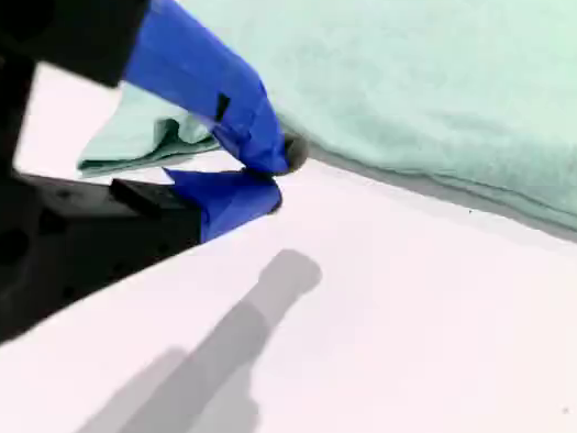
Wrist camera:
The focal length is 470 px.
Query: The spot at column 452, row 323 — depth (cm)? Number only.
Result: 12.1
Query: Looking at this photo, what's the depth of the spot at column 164, row 410 (cm)? Number only.
Result: 14.3
Query: which one is more distant the spot at column 376, row 378 or the spot at column 426, row 235
Result: spot at column 426, row 235
Query: What depth does the camera see the spot at column 434, row 223 at (cm)? Number only.
Result: 14.9
Query: Camera-to-spot at column 451, row 333 range (cm)? Number only.
Result: 11.9
Query: How far is the spot at column 164, row 410 from the spot at column 359, row 337 (cm)? Number only.
Result: 6.2
Query: How far does the spot at column 451, row 333 sit from the spot at column 376, row 378 (cm)? Number only.
Result: 2.3
Query: Find the depth of the spot at column 359, row 337. Measure in cm. Number only.
Result: 13.1
